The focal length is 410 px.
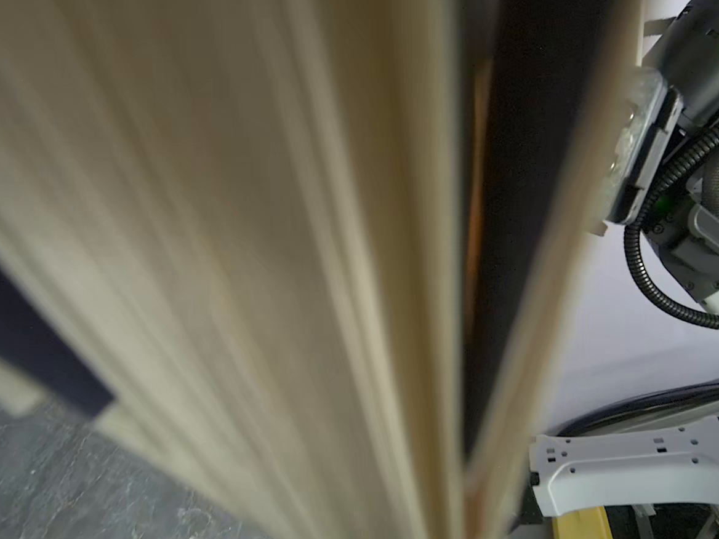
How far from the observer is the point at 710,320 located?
0.953ft

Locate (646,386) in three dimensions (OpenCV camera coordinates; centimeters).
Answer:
(51.3, 19.5, 69.6)

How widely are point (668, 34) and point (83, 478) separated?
0.453 metres

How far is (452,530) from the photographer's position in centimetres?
6.0

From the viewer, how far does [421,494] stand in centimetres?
6.0

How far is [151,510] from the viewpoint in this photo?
306 millimetres

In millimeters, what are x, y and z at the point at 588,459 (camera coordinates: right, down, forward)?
(236, 182, 407)

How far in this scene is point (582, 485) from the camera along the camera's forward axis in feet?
1.320

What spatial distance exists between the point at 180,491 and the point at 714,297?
41.5 centimetres

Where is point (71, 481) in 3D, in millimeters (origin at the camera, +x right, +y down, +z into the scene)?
(-181, 126, 283)

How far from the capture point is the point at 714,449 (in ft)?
1.167

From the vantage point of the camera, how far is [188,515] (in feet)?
1.056

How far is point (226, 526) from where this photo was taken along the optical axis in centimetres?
33.8

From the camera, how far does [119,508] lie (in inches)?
11.59
